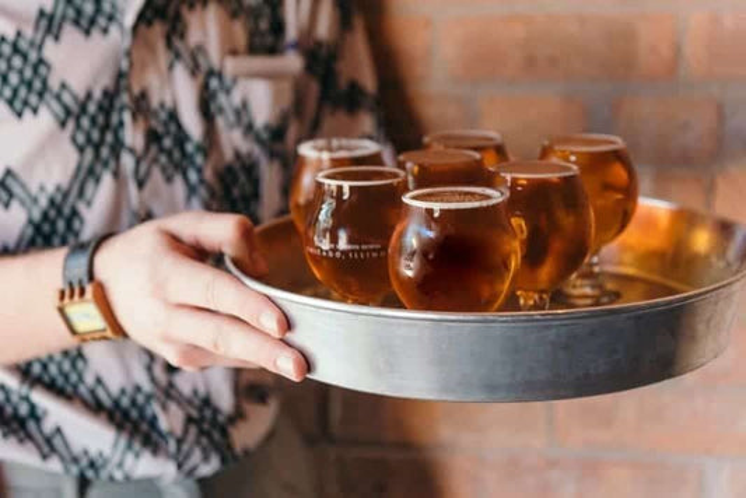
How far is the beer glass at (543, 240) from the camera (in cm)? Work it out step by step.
Edge pixels: (522, 160), (546, 308)
Physical span ≈ 9.4 cm
Span in the image = sqrt((546 - 522)^2 + (308 - 160)^2) = 150 px
Focal length ≈ 1750 px
Distance from the camera = focal length * physical span / span in the image = 1750 * 9.4 / 150 = 109.7 cm
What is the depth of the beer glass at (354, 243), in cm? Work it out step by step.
Edge pixels: (354, 166), (354, 302)
Physical span ≈ 8.6 cm
Span in the image = 302 - 166 = 136 px
Distance from the camera = focal length * physical span / span in the image = 1750 * 8.6 / 136 = 110.7 cm
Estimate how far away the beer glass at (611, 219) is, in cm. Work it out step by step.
Edge pixels: (582, 133), (611, 302)
Physical span ≈ 11.6 cm
Span in the image = sqrt((611 - 582)^2 + (302 - 133)^2) = 171 px
Distance from the camera = focal length * physical span / span in the image = 1750 * 11.6 / 171 = 118.7 cm
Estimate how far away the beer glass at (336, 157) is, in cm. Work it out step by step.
Edge pixels: (292, 220), (381, 146)
Physical span ≈ 8.0 cm
Span in the image = sqrt((381 - 292)^2 + (220 - 146)^2) = 116 px
Distance from the camera = focal length * physical span / span in the image = 1750 * 8.0 / 116 = 120.7 cm
